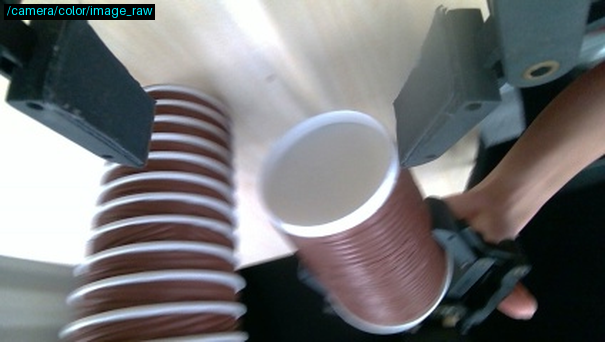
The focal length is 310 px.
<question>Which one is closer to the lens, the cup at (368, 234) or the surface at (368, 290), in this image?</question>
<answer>the cup at (368, 234)</answer>
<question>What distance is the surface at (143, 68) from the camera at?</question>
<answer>0.196 meters</answer>
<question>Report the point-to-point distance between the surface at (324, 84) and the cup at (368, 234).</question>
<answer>0.136 meters</answer>
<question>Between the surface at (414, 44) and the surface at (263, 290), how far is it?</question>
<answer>1.033 meters</answer>
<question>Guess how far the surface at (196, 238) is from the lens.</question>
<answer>0.166 meters</answer>
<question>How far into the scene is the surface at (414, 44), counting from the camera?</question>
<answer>0.210 meters</answer>
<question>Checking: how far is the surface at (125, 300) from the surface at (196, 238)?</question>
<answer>0.042 meters</answer>
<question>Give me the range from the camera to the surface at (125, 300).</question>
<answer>0.142 meters</answer>
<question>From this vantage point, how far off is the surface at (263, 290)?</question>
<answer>1.087 meters</answer>
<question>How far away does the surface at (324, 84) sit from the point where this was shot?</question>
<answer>0.231 meters</answer>
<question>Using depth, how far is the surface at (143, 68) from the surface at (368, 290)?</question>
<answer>0.188 meters</answer>
